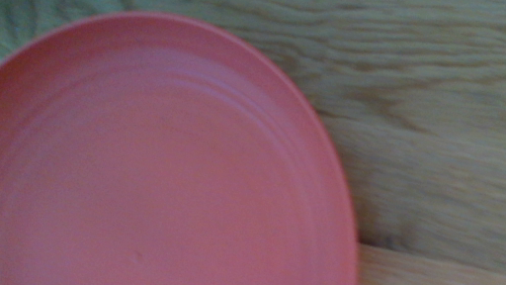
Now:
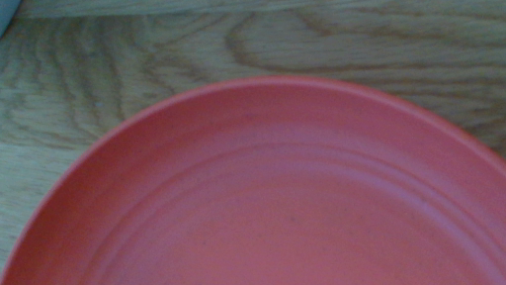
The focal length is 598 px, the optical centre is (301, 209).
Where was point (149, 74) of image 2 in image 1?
[59, 12]
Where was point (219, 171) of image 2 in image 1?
[103, 81]
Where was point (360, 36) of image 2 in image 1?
[210, 5]
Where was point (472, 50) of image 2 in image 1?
[277, 24]
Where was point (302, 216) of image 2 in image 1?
[158, 117]
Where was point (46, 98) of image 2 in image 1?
out of view
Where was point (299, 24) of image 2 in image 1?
out of view
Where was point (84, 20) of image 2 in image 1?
out of view
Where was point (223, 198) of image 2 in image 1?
[104, 101]
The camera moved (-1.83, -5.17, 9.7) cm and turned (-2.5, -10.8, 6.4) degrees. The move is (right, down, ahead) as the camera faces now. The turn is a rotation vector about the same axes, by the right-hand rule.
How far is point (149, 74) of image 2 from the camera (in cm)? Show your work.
In image 1: (59, 12)
Lens distortion: small
Without the rotation = (59, 12) rotated by (2.5, 10.8, -6.4) degrees = (159, 16)
Disparity in y = 16 − 74 = -58 px
Pixels from centre = 16 − 209 = -193 px
Depth = (focal length × move down − pixels from centre × move ahead) ÷ disparity = (598 × (-5.17) − (-193) × 9.7) ÷ (-58) = (-3091.66 − (-1872.1)) ÷ (-58) = -1219.56 ÷ (-58) = 21.0 cm
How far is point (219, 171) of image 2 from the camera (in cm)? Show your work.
In image 1: (103, 81)
Lens distortion: small
Without the rotation = (103, 81) rotated by (2.5, 10.8, -6.4) degrees = (207, 76)
Disparity in y = 76 − 171 = -95 px
Pixels from centre = 76 − 209 = -133 px
Depth = (focal length × move down − pixels from centre × move ahead) ÷ disparity = (598 × (-5.17) − (-133) × 9.7) ÷ (-95) = (-3091.66 − (-1290.1)) ÷ (-95) = -1801.56 ÷ (-95) = 19.0 cm
